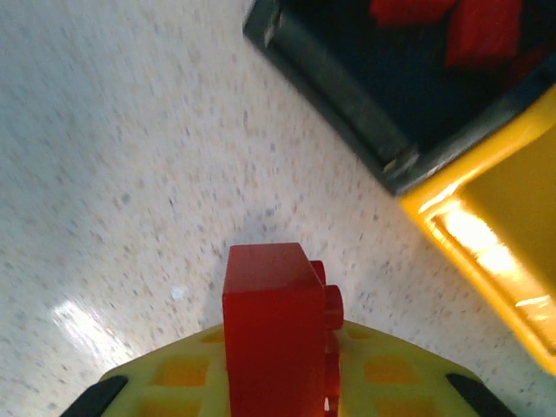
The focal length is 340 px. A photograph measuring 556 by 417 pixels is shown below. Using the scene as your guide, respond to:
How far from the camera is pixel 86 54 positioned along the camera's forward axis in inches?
8.08

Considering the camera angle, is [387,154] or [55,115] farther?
[55,115]

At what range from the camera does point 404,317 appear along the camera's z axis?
0.199 meters

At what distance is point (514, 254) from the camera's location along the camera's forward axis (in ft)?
0.511

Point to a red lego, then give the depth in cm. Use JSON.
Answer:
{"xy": [278, 330], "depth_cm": 6.5}

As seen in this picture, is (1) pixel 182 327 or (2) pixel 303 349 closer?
(2) pixel 303 349

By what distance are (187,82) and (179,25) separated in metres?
0.037

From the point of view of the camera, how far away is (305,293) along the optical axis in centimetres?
6.5

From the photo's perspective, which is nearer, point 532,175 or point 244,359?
point 244,359

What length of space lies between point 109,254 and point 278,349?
165 mm

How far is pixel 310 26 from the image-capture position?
16.4 cm

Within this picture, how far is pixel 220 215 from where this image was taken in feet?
0.659

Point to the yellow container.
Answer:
[495,208]

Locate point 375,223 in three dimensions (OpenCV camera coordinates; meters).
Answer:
(0.057, 0.007, 0.202)

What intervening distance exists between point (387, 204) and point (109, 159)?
16.8 centimetres

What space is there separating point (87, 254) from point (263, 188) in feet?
0.362

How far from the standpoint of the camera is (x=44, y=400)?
0.192 meters

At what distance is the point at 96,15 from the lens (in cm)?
20.7

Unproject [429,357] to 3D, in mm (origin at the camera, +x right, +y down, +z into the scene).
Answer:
(31, 30, 69)
